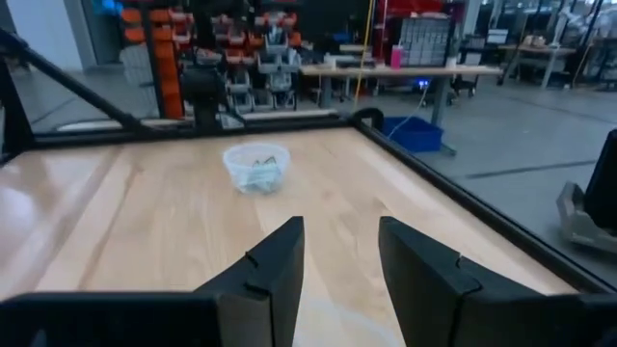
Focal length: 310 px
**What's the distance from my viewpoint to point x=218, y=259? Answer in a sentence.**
From where the picture was taken, point x=218, y=259 is about 355 millimeters away.

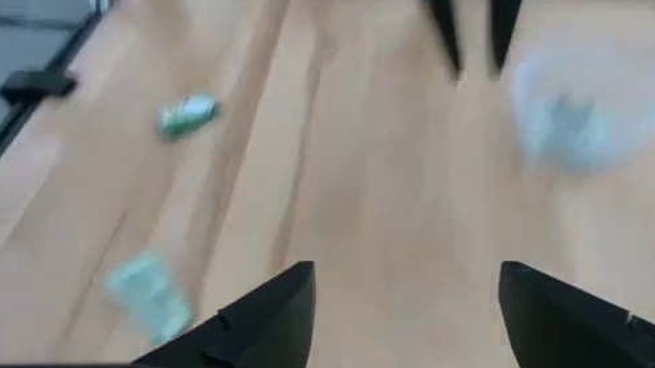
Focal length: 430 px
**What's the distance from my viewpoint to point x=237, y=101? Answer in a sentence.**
From where the picture was taken, point x=237, y=101 is about 375 millimeters away.

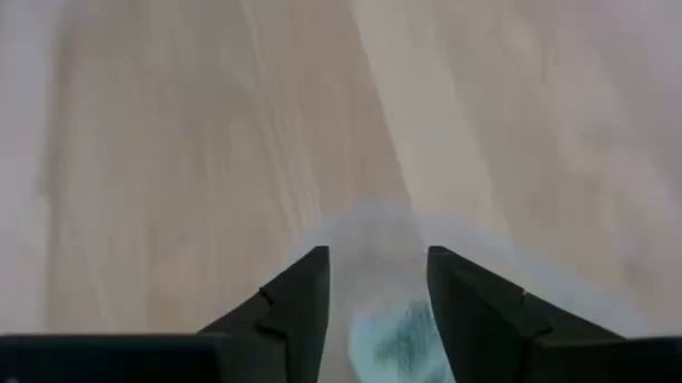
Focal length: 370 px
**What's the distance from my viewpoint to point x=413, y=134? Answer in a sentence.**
From where the picture was taken, point x=413, y=134 is about 210 millimeters away.

